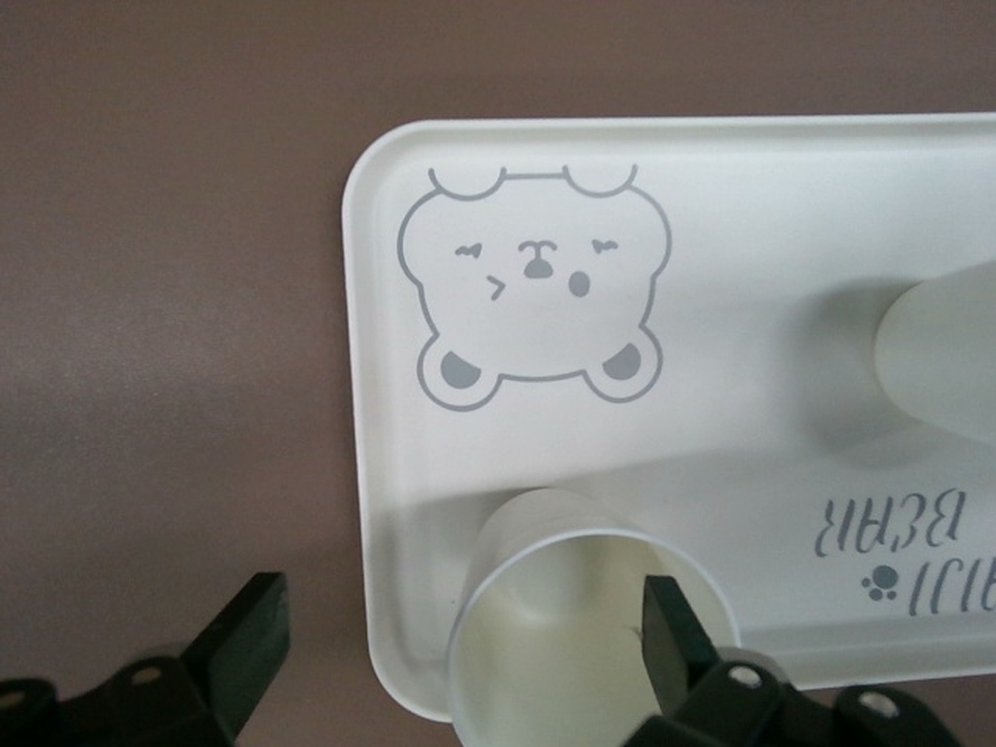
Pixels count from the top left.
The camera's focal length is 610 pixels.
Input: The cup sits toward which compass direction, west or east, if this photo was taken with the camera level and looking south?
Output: west
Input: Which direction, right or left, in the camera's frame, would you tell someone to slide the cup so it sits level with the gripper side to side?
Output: left
